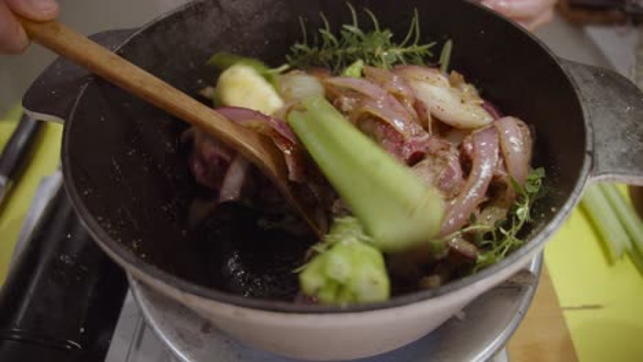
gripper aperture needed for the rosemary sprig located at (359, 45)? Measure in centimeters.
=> 3.3 cm.
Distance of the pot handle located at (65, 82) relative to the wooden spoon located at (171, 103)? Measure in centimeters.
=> 6.6 cm.
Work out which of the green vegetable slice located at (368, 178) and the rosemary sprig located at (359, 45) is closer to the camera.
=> The green vegetable slice.
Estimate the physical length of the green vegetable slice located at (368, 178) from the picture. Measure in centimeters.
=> 9.2 cm.
